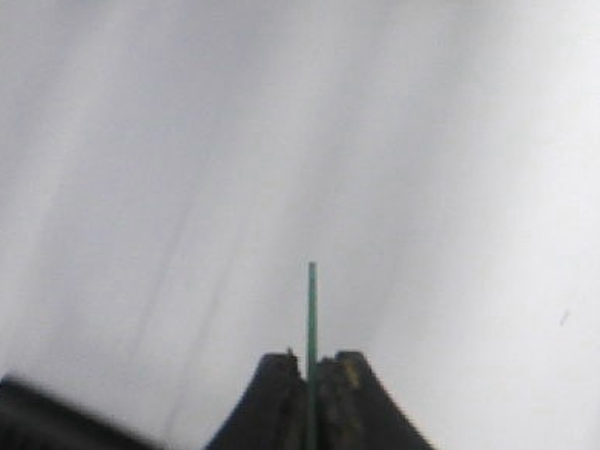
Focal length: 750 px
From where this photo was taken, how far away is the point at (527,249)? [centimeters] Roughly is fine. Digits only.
29
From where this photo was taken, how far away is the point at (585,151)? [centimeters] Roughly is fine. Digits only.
29
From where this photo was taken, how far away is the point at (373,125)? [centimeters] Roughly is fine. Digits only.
33
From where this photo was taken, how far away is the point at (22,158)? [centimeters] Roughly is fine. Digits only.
39
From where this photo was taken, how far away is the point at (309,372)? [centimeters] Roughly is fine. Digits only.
12
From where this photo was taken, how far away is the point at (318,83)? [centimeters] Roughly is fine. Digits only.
34
